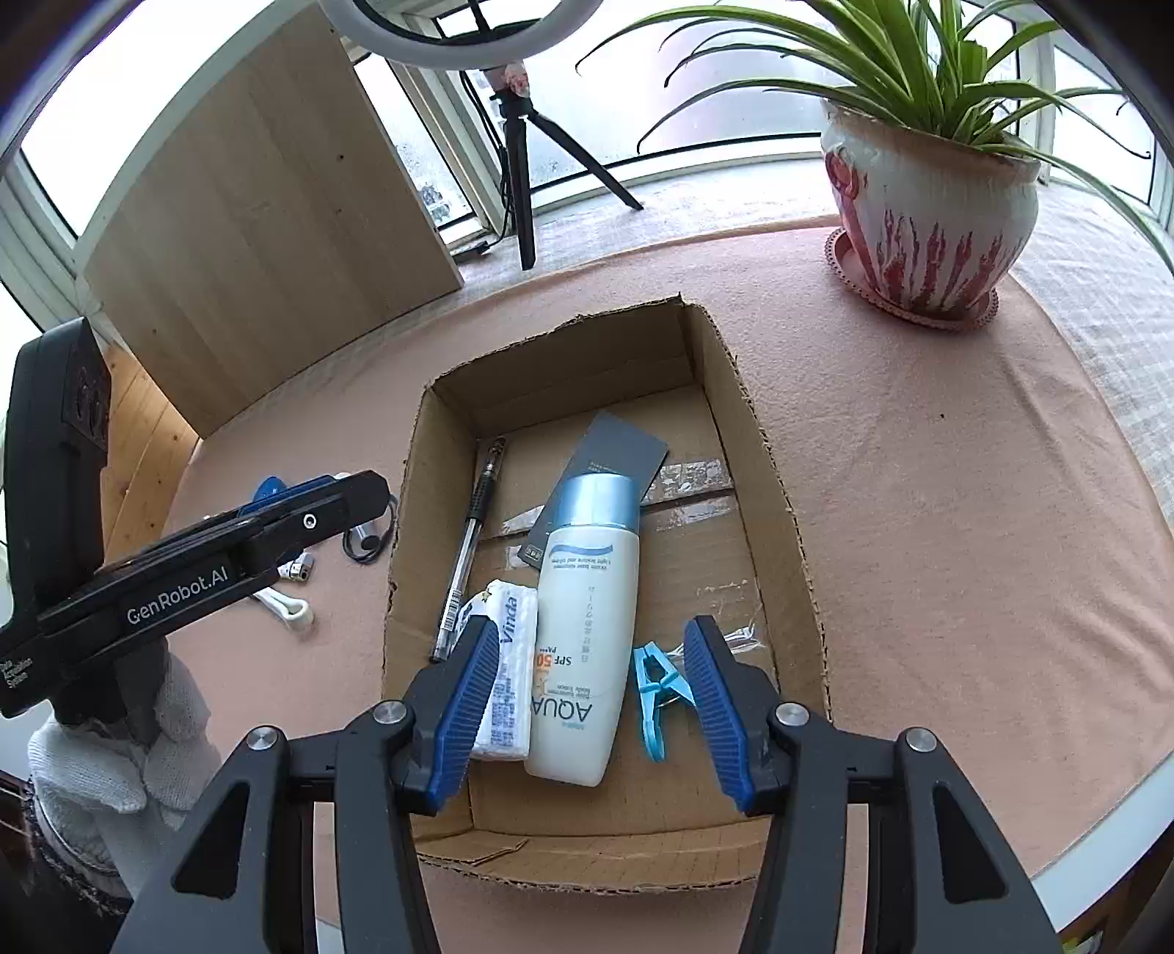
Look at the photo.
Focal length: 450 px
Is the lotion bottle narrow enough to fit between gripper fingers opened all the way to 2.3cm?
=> no
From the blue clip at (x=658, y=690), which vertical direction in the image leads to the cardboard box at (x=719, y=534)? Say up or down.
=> up
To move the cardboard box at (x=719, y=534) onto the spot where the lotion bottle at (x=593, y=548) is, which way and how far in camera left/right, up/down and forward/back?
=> 6.3cm left / 0.5cm down / 2.0cm back
